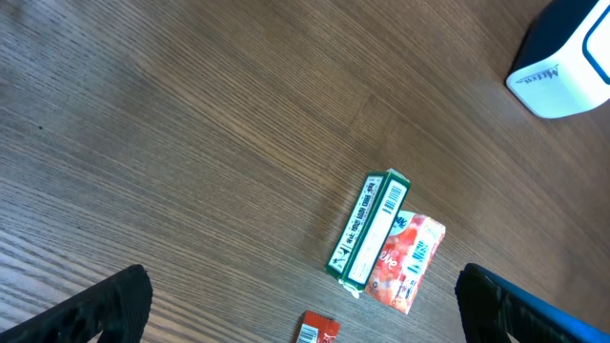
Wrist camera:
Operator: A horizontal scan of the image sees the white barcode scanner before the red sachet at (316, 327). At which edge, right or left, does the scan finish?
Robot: left
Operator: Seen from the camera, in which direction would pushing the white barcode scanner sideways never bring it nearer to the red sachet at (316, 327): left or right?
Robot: right
